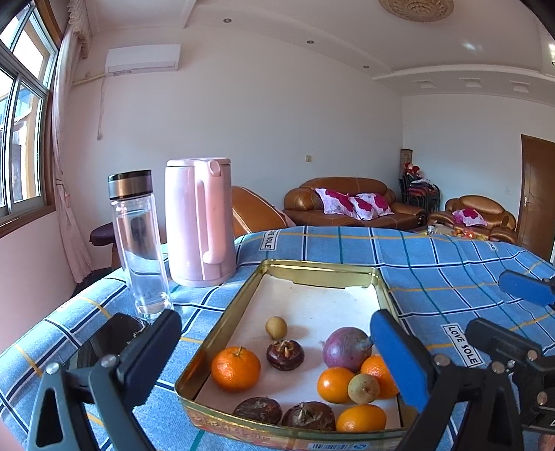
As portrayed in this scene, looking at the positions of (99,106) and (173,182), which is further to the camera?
(99,106)

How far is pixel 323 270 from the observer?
37.4cm

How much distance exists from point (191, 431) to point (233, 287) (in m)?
0.27

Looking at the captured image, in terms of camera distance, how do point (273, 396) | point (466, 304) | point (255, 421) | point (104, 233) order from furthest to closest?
point (104, 233)
point (466, 304)
point (273, 396)
point (255, 421)

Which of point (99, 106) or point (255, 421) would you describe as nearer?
point (255, 421)

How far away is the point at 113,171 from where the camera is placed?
183.6cm

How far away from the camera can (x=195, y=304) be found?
332 millimetres

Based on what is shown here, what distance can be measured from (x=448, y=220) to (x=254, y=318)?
11.302ft

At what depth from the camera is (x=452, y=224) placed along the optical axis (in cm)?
257.4

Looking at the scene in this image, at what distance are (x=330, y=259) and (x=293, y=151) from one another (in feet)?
8.51

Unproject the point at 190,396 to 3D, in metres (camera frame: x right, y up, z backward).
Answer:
(-0.078, -0.150, -0.153)

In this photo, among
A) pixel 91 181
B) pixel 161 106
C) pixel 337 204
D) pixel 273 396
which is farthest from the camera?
pixel 337 204

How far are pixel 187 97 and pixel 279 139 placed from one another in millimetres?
1210

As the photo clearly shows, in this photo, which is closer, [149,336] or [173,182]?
[149,336]

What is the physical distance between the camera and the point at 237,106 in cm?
235.5

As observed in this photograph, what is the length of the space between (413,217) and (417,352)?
3381 mm

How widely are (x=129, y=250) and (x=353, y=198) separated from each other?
2763 mm

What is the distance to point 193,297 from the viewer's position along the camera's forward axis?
34.7cm

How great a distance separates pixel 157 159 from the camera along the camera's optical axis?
2.06 metres

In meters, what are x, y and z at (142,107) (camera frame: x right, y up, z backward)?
(-1.354, 1.236, -1.832)

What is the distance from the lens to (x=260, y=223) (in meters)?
1.31

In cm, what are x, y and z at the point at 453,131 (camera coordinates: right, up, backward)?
(319.6, 181.2, -305.2)

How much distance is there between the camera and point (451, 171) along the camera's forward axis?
3.24 metres
